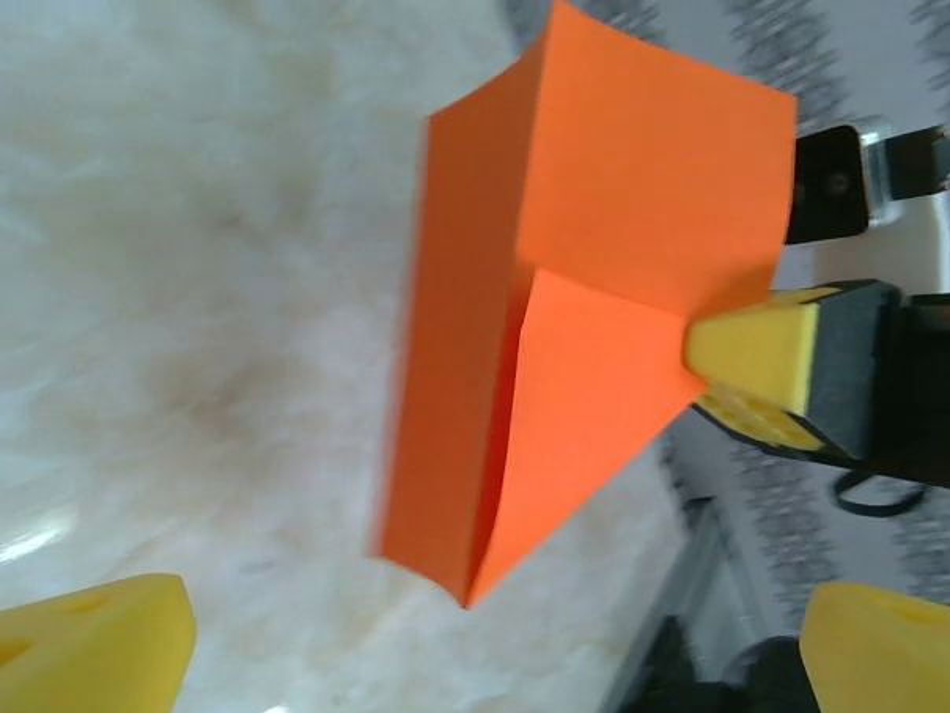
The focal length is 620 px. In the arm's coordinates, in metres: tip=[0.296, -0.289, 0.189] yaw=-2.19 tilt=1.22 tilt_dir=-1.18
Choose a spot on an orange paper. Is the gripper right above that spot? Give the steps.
Orange paper: at (606, 205)
Spot straight below the gripper: (18, 641)
Gap right in the image: about 0.046 m
Gap up in the image: about 0.113 m
Image right, in the arm's axes = (cos(yaw), sin(yaw)) = (cos(-2.19), sin(-2.19)) = (-0.580, -0.814)
Image up, in the arm's axes = (-sin(yaw), cos(yaw)) = (0.814, -0.580)
Move = gap right * image right + gap up * image up = 0.046 * (-0.580, -0.814) + 0.113 * (0.814, -0.580) = (0.065, -0.103) m
New position = tip + move = (0.296, -0.289) + (0.065, -0.103) = (0.361, -0.392) m
Distance to move = sqrt(0.065^2 + (-0.103)^2) = 0.122 m
Lined up (within 0.02 m)? 0.122 >= 0.02, so no
